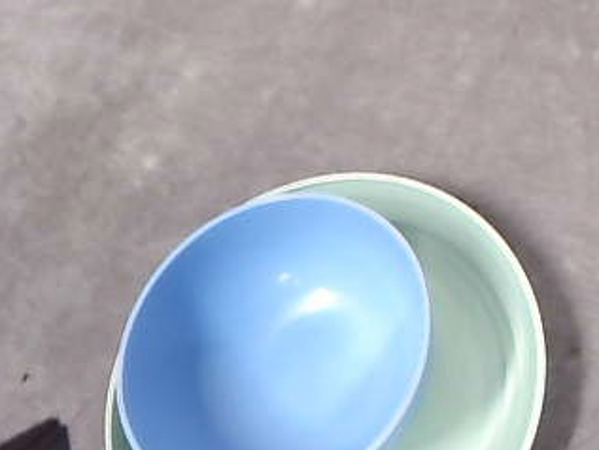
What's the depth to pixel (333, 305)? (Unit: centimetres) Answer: 40 cm
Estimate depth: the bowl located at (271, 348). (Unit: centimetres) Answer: 40 cm
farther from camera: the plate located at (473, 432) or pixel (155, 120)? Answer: Pixel (155, 120)
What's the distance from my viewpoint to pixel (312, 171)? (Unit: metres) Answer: 0.45 m
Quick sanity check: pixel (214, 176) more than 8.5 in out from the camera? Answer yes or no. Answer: Yes
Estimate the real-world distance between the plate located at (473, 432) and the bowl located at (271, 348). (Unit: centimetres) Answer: 11 cm
